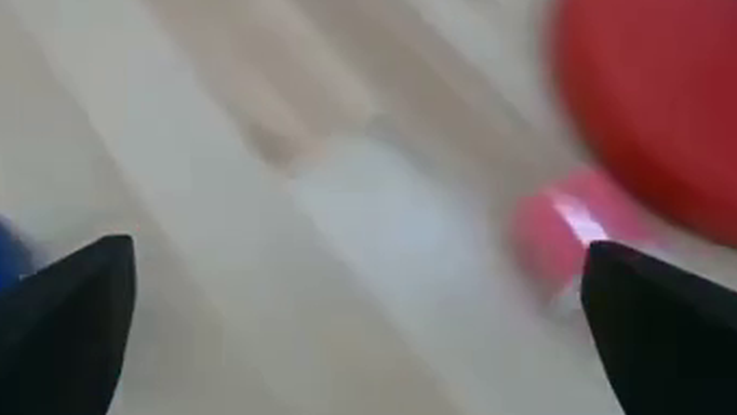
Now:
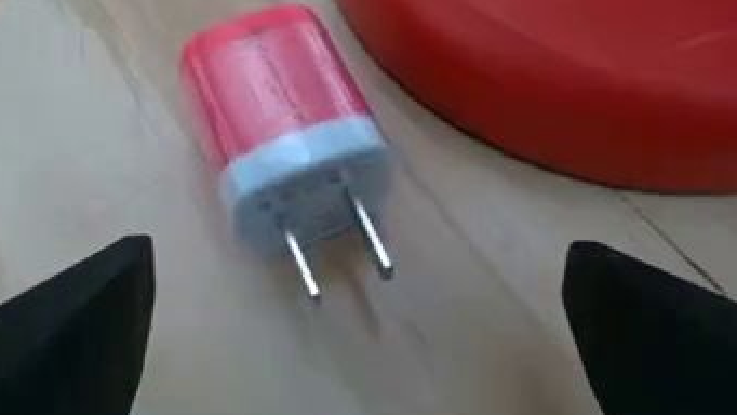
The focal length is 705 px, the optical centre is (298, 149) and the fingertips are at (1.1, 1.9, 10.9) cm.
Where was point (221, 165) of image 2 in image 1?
[557, 289]
